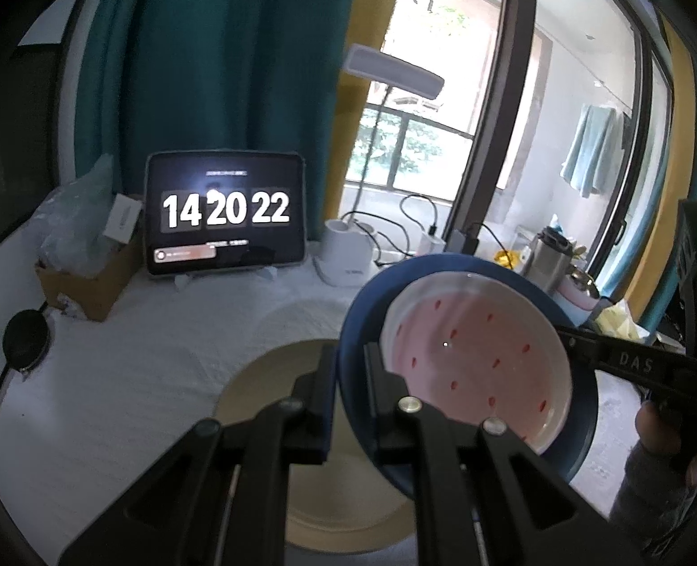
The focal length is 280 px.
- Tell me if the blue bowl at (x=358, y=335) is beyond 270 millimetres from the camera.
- no
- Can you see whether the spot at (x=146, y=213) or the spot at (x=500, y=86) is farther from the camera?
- the spot at (x=500, y=86)
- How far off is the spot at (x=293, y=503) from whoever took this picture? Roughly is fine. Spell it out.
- one hundred forty-five millimetres
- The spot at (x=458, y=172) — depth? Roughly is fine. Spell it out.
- two thousand one hundred twenty-six millimetres
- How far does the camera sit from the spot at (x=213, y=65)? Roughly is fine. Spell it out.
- two hundred seventy-one millimetres
